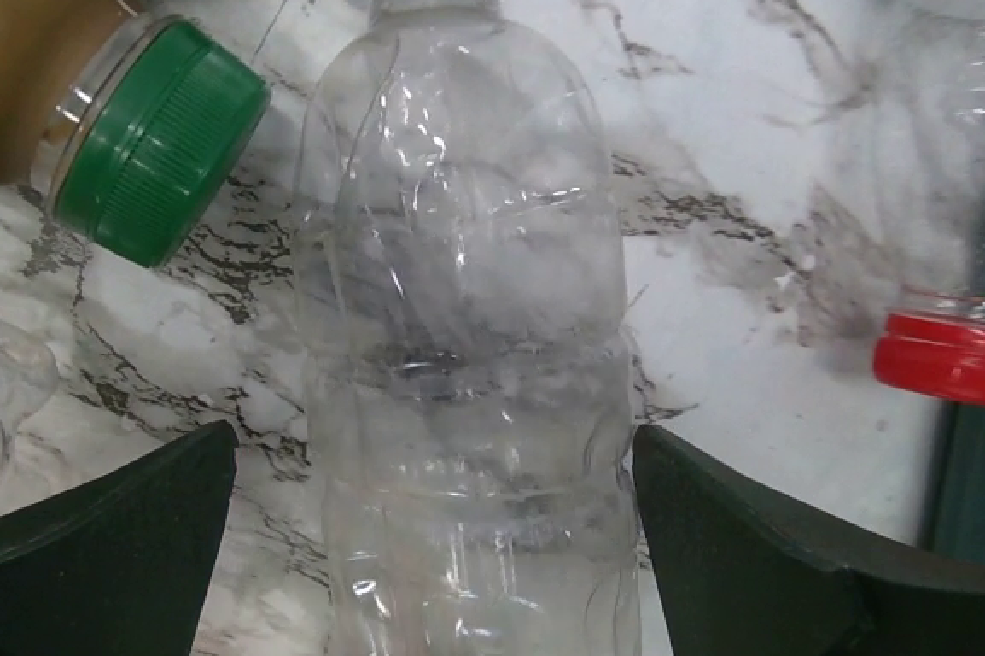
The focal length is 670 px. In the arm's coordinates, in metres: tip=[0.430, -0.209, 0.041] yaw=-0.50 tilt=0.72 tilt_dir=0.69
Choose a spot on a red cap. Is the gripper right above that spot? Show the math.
Red cap: pixel (948, 359)
Where the gripper would land: (422, 426)
Offset right in the picture ≈ 0.123 m
Offset up in the picture ≈ 0.015 m
Picture right, in the arm's axes = (cos(yaw), sin(yaw)) = (cos(-0.50), sin(-0.50)) = (0.878, -0.479)
Picture up, in the arm's axes = (-sin(yaw), cos(yaw)) = (0.479, 0.878)
Move = offset right × picture right + offset up × picture up = 0.123 × (0.878, -0.479) + 0.015 × (0.479, 0.878) = (0.115, -0.046) m
Target = tip + move = (0.430, -0.209) + (0.115, -0.046) = (0.545, -0.255) m
Length of the move = √(0.115² + (-0.046)²) = 0.124 m
Lined up (within 0.02 m)? 0.124 ≥ 0.02, so no
